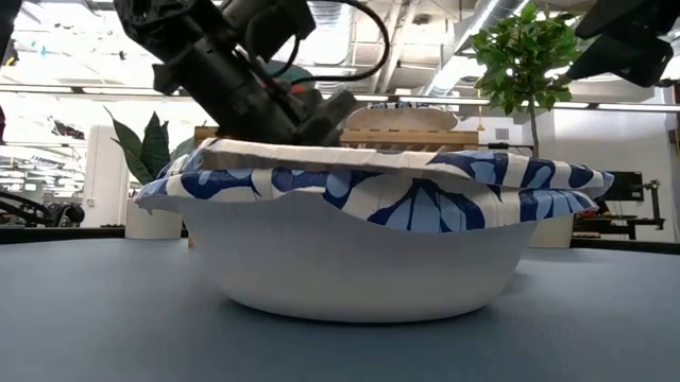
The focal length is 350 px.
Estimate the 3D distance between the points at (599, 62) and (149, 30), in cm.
38.8
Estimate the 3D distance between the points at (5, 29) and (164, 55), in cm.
21.5
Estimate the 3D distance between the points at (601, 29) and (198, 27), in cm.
33.9
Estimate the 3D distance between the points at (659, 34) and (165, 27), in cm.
44.0
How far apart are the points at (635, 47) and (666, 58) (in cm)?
4.2
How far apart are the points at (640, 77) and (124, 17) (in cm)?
48.3
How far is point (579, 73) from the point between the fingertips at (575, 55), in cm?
2.3
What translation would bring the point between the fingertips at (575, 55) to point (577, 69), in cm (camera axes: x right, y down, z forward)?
1.4, 0.5, 1.8
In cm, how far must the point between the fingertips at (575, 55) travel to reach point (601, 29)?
2.6
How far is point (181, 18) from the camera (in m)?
0.310
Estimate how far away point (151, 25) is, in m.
0.305
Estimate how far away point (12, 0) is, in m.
0.385
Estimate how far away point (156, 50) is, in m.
0.325
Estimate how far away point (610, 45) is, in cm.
29.2
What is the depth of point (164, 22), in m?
0.309
